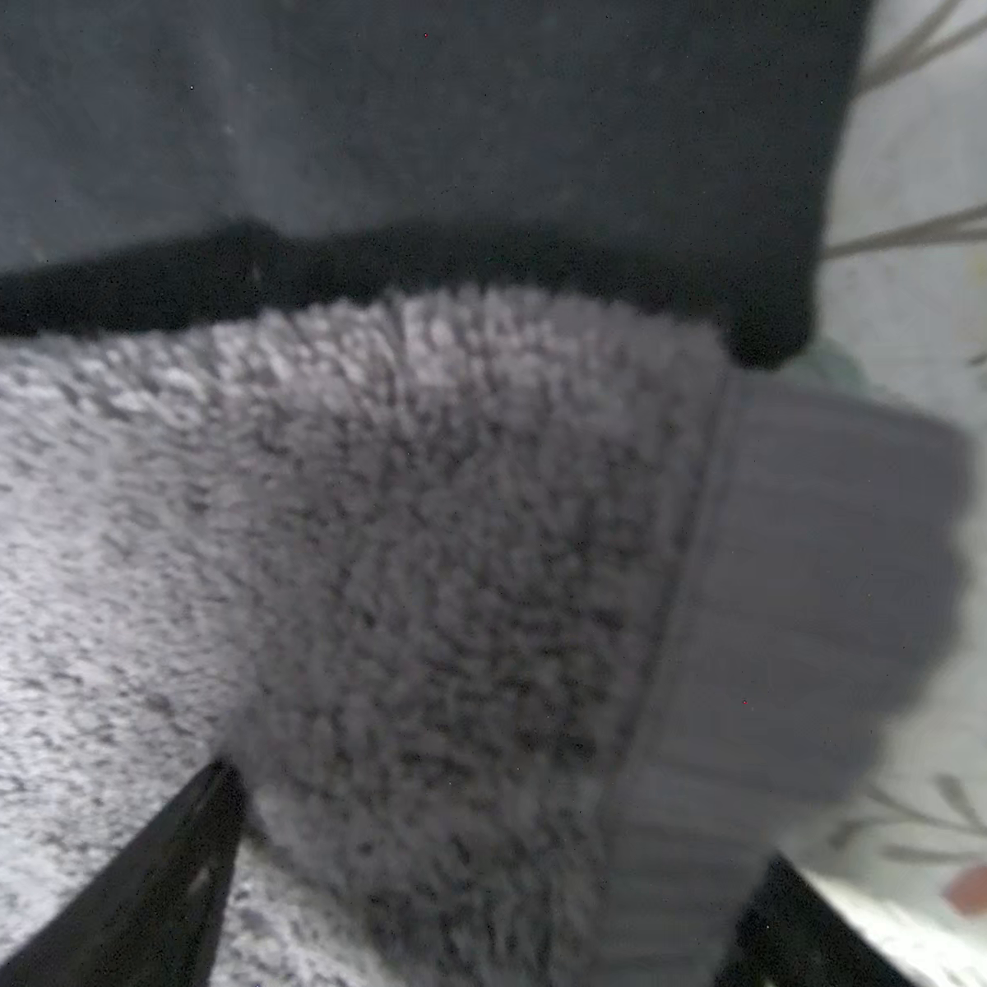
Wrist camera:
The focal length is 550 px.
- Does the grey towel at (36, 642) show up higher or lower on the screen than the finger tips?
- higher
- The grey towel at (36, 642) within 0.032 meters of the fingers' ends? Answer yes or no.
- no
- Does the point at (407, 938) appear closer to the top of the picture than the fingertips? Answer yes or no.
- no
